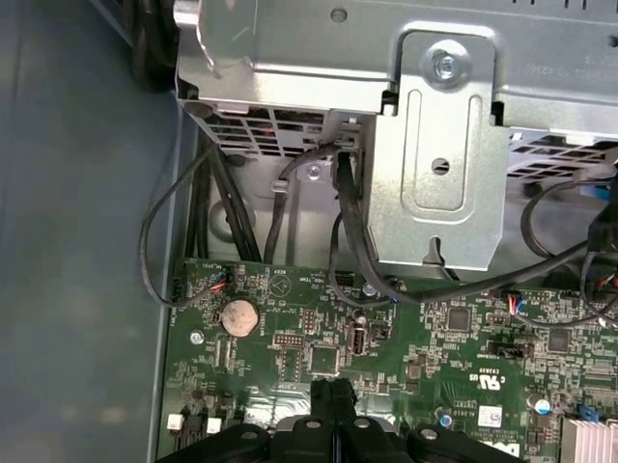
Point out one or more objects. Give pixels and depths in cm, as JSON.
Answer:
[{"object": "round silver coin battery", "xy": [238, 316], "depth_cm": 20.9}, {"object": "green motherboard", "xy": [280, 290], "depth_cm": 21.6}, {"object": "silvery sheet-metal drive cage", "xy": [435, 175], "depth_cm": 13.5}]

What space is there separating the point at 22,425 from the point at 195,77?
122 mm

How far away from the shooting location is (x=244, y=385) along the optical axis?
0.702ft

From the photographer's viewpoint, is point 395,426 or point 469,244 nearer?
point 469,244

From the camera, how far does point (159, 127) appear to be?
185 mm

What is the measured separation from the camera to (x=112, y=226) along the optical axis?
148 mm

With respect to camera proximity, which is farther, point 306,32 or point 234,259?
point 234,259

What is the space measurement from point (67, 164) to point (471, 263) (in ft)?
0.451

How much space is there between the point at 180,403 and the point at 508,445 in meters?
0.186

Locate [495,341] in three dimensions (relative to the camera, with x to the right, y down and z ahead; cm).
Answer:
(10.7, 6.0, 21.5)

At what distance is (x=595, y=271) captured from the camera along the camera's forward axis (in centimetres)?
21.6

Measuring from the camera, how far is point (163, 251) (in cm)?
20.3

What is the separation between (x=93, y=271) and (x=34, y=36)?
7.6 cm

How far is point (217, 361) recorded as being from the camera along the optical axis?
0.214m

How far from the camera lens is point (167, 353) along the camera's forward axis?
0.703 feet

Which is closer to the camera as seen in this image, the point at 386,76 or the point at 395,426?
the point at 386,76

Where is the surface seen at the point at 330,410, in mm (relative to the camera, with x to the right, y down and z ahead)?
(8, 56, 121)

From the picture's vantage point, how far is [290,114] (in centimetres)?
14.7
